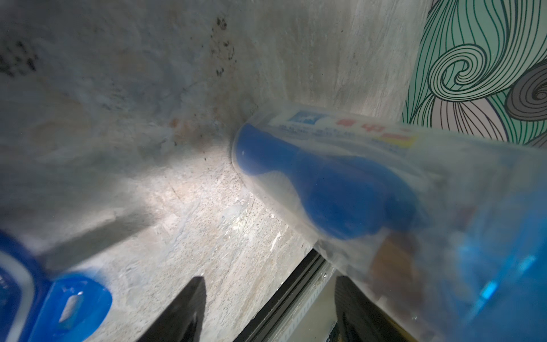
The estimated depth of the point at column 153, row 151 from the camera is 102 millimeters.
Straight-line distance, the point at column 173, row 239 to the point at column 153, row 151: 56 millimeters.
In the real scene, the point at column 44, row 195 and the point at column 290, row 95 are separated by 159 millimeters, point to point.
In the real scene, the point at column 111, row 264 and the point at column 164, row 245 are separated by 26 millimeters, point to point.
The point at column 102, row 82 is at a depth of 81 millimeters.
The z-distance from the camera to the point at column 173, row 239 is 125 millimeters.
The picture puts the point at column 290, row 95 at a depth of 168 millimeters.
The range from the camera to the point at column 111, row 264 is 103 millimeters.
